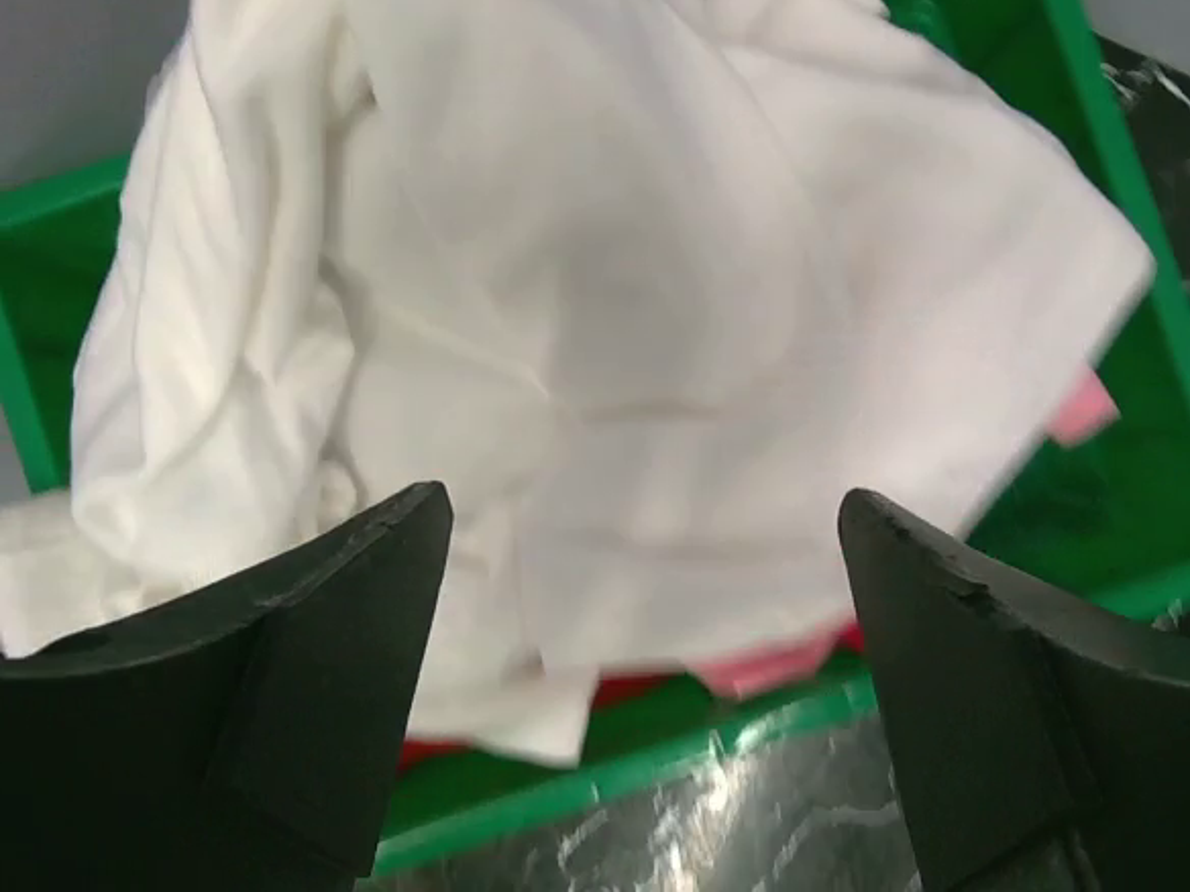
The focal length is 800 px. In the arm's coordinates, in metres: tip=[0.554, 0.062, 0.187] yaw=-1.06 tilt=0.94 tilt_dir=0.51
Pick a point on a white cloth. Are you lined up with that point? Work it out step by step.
White cloth: at (636, 251)
Spot straight below the gripper: (646, 500)
Offset right in the picture ≈ -0.003 m
Offset up in the picture ≈ 0.058 m
Picture right, in the arm's axes = (cos(yaw), sin(yaw)) = (cos(-1.06), sin(-1.06)) = (0.489, -0.872)
Picture up, in the arm's axes = (-sin(yaw), cos(yaw)) = (0.872, 0.489)
Move = offset right × picture right + offset up × picture up = -0.003 × (0.489, -0.872) + 0.058 × (0.872, 0.489) = (0.049, 0.031) m
Target = tip + move = (0.554, 0.062) + (0.049, 0.031) = (0.603, 0.093) m
Distance to move = √(0.049² + 0.031²) = 0.058 m
Lined up (within 0.02 m)? 0.058 ≥ 0.02, so no
